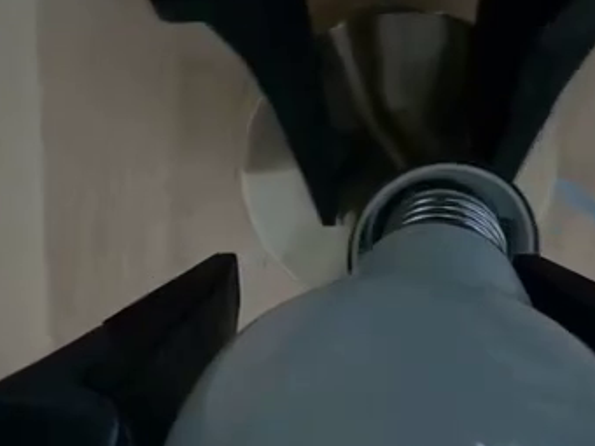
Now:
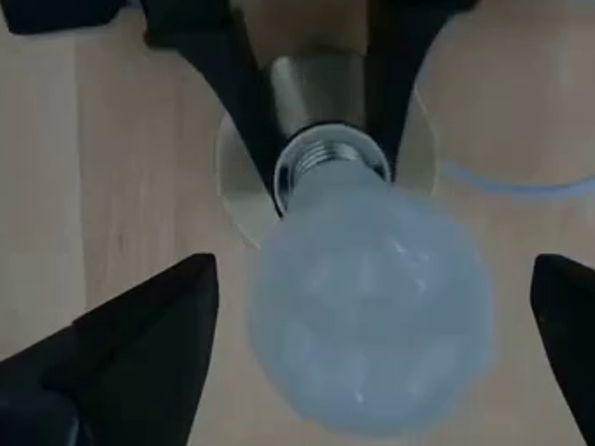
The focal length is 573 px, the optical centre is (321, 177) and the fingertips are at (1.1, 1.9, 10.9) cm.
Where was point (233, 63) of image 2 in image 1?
[291, 47]
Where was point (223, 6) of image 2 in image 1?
out of view
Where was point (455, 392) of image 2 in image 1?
out of view
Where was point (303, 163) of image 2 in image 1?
[406, 213]
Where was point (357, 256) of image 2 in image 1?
out of view
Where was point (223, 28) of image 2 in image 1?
out of view
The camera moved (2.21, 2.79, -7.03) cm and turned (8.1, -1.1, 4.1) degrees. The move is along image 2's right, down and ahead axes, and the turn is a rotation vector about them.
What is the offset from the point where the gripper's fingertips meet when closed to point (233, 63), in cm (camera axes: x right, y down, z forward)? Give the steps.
In image 1: (291, 47)
Lens distortion: small
Corrected for the turn = (291, 47) rotated by (-8.1, 1.1, -4.1) degrees = (296, 132)
Disparity in y = 132 − 63 = 69 px
Pixels from centre = 132 − 177 = -45 px
Depth = (focal length × move down − pixels from centre × move ahead) / disparity = (573 × 2.79 − (-45) × (-7.03)) / 69 = (1598.67 − 316.35) / 69 = 1282.32 / 69 = 18.6 cm
Right of the camera = (x − centre x) × depth / focal length = (233 − 321) × 18.6 / 573 = -2.9 cm
Down from the camera = (y − centre y) × depth / focal length = (63 − 177) × 18.6 / 573 = -3.7 cm
Offset = (right, down, depth) − fingertips = (-2.9, -3.7, 18.6) − (1.1, 1.9, 10.9) = (-4.0, -5.6, 7.7) cm
Between the fingers? no
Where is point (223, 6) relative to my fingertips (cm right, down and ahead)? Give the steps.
In image 1: out of view, so can't triangulate
Depth ≈ 18.2 cm
Right of the camera = (x − centre x) × depth / focal length = (223 − 321) × 18.2 / 573 = -3.1 cm
Down from the camera = (y − centre y) × depth / focal length = (6 − 177) × 18.2 / 573 = -5.4 cm
Offset = (right, down, depth) − fingertips = (-3.1, -5.4, 18.2) − (1.1, 1.9, 10.9) = (-4.2, -7.3, 7.3) cm
Between the fingers? no
